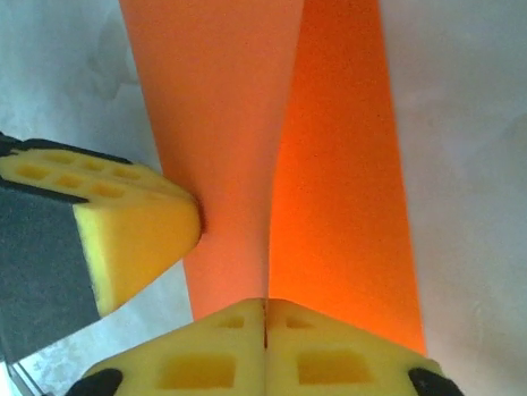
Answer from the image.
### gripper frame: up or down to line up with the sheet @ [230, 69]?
up

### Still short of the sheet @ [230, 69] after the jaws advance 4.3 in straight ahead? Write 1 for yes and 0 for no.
0

